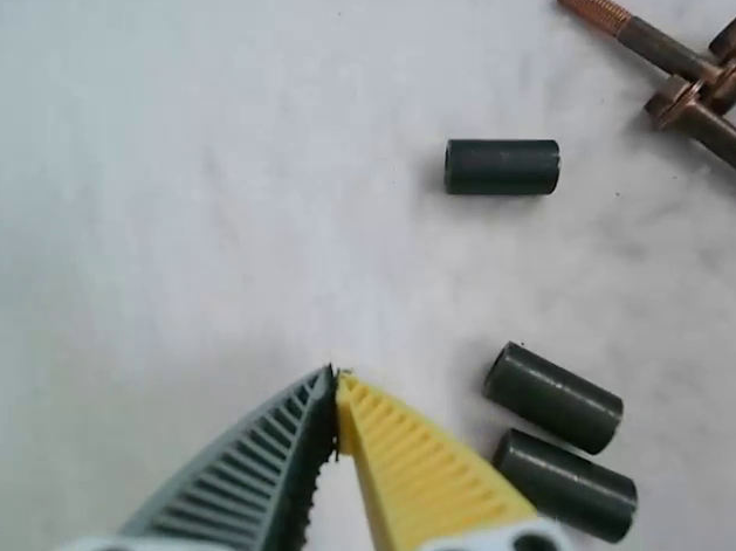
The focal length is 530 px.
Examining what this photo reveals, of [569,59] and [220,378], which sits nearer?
[220,378]

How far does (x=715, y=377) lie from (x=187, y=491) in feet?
0.49

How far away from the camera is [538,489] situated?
0.14 m

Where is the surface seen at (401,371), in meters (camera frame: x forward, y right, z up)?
(0.160, 0.010, -0.029)

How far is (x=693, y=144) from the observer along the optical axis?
0.18 m

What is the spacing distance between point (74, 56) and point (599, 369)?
217mm

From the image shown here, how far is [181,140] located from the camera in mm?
188

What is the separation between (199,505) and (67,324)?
11.1cm

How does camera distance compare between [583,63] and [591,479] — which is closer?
[591,479]

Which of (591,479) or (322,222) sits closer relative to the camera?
(591,479)

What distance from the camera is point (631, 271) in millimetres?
165

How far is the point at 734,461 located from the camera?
0.15 m

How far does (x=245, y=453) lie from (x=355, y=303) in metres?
0.08

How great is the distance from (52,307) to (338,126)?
112 mm

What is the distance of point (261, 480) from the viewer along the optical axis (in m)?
0.09

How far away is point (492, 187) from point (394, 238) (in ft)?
0.12

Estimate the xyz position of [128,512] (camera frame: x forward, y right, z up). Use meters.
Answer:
(0.151, -0.068, -0.068)

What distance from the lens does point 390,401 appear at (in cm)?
11.2

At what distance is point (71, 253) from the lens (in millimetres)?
176

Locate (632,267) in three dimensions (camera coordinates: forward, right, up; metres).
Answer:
(0.166, 0.083, 0.003)

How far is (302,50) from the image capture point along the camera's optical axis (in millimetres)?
198
